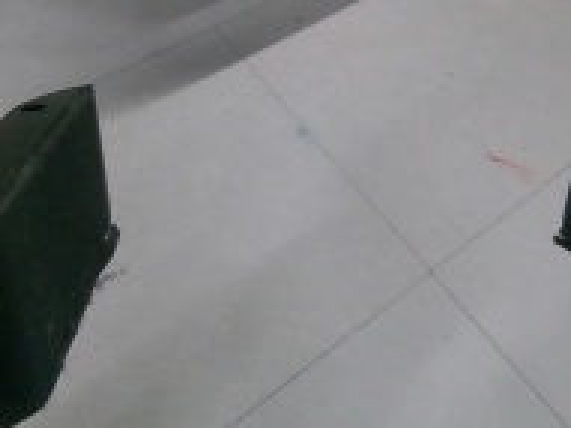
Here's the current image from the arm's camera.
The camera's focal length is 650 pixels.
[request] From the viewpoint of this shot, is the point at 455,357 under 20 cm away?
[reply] Yes.
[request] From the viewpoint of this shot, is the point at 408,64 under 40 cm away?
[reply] Yes.
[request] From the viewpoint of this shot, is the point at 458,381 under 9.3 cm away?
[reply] No.
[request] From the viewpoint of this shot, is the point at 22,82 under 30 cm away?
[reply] Yes.
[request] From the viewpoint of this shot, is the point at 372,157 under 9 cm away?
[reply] No.
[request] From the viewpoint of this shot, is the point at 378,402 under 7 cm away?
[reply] No.
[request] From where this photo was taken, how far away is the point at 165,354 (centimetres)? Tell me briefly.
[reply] 14.2 cm from the camera.
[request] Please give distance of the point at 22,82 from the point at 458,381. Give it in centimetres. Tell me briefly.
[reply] About 13.2 cm.
